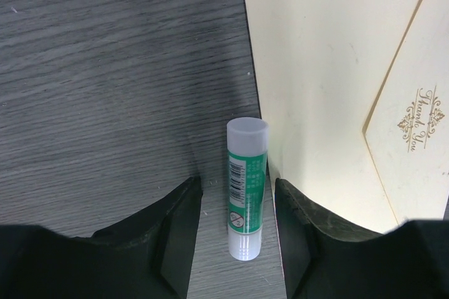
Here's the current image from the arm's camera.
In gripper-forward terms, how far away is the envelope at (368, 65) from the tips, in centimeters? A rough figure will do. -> 3 cm ahead.
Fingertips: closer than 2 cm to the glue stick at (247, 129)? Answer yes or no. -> no
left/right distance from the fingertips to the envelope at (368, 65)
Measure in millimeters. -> It's 62 mm right.
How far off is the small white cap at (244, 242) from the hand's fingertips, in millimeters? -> The gap is 33 mm.
